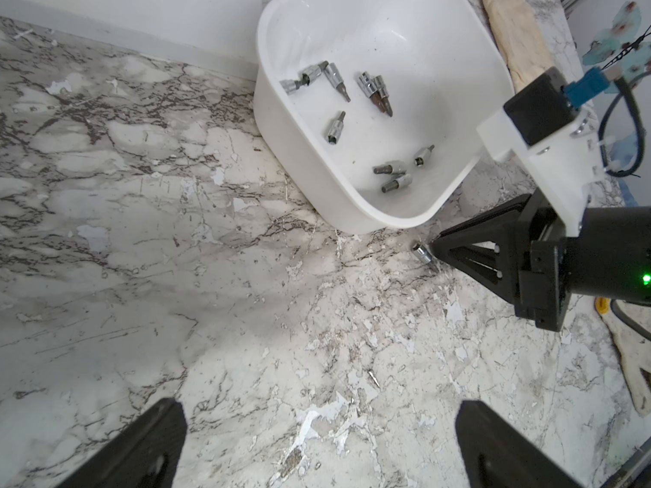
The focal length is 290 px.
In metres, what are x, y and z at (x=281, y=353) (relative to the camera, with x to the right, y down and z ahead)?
(-0.031, 0.072, 0.200)

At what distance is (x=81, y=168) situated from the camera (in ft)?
0.55

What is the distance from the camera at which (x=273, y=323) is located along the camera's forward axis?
0.661 feet

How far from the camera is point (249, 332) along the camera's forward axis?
193 mm

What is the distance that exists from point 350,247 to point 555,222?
0.14m

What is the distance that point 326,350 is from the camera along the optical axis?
8.50 inches

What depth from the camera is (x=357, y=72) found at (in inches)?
11.38

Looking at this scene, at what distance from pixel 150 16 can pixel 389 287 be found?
255 mm

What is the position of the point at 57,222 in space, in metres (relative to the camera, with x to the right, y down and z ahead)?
(-0.151, -0.012, 0.158)

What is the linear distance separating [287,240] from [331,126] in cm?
10.4

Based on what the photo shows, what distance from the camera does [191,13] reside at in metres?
0.20

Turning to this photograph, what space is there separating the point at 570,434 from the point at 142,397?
1.392ft

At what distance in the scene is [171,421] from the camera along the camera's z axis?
9.0 centimetres

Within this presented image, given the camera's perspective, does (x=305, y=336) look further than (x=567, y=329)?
No

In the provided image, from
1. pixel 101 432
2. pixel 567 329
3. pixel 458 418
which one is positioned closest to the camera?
pixel 458 418

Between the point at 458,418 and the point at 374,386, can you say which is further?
the point at 374,386

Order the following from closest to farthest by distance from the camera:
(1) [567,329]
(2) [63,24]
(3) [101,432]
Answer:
1. (3) [101,432]
2. (2) [63,24]
3. (1) [567,329]

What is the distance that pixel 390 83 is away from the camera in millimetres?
307

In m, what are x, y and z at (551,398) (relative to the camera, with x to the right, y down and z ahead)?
(0.248, 0.160, 0.322)

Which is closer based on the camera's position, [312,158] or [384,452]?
[312,158]

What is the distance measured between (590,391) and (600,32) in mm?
618

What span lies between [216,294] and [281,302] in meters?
0.04

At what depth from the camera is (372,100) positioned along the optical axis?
287 mm
